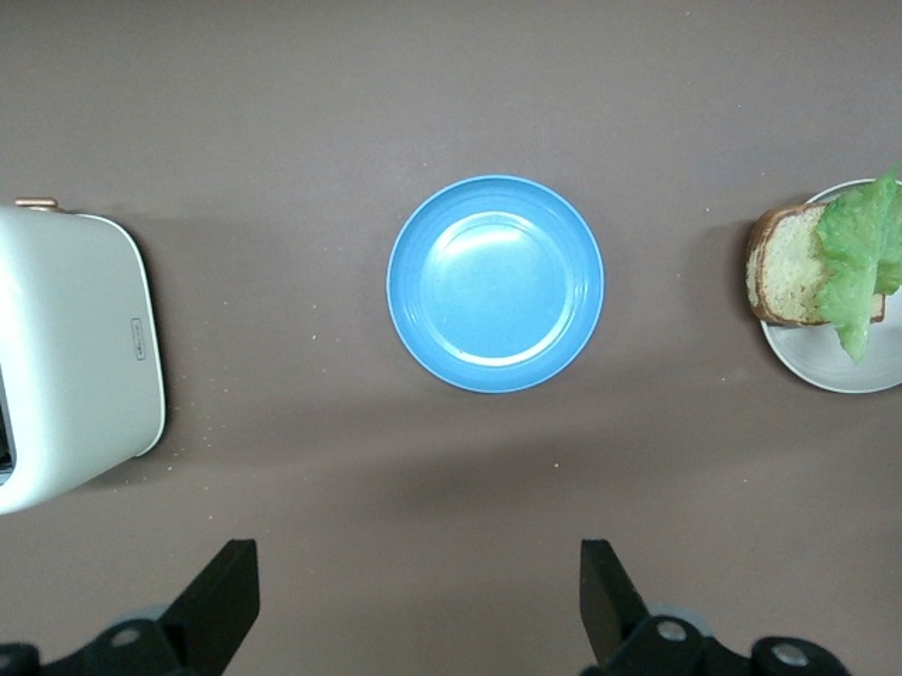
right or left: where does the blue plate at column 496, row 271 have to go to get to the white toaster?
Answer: left
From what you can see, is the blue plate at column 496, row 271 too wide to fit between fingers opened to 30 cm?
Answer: nope
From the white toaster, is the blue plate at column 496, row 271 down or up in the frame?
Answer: up
